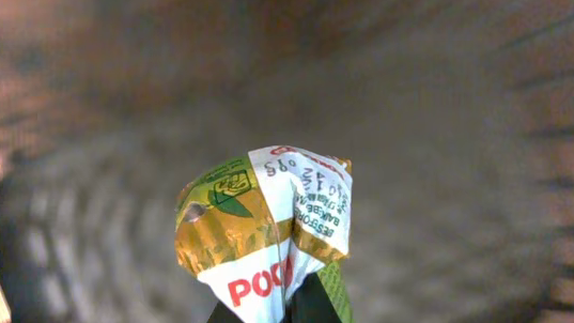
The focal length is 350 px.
closest to cam between pixel (282, 208) and pixel (554, 125)?
pixel (282, 208)
Work out how far pixel (277, 35) is from the camera's viewpoint. [cm]
23.3 centimetres
Looking at this photo, is pixel (153, 11) farther from the camera than pixel (314, 268)? (Y/N)
Y
Which is nearer to the camera, would you say: pixel (184, 59) or pixel (449, 321)?
pixel (184, 59)
What's the distance between pixel (554, 125) and pixel (184, 59) in cm?
24.6 centimetres
